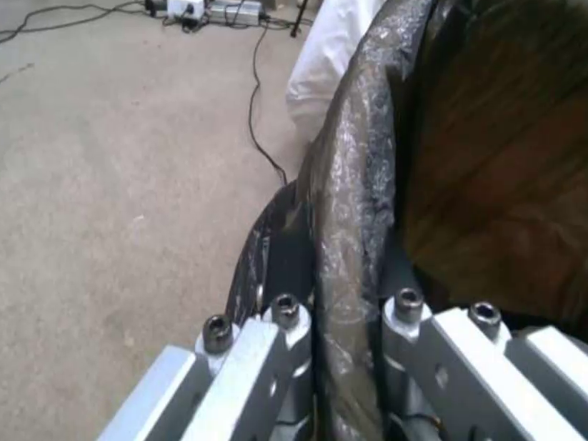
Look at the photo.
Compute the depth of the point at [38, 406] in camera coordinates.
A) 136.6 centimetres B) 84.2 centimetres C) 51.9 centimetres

C) 51.9 centimetres

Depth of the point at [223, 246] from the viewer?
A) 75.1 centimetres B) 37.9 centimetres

A) 75.1 centimetres

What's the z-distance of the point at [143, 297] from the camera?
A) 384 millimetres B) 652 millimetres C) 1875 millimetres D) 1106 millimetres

B) 652 millimetres

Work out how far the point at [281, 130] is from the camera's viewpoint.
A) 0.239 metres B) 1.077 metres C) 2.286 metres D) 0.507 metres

B) 1.077 metres

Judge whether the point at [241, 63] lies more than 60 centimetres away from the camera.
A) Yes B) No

A) Yes

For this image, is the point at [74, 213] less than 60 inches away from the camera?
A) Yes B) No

A) Yes

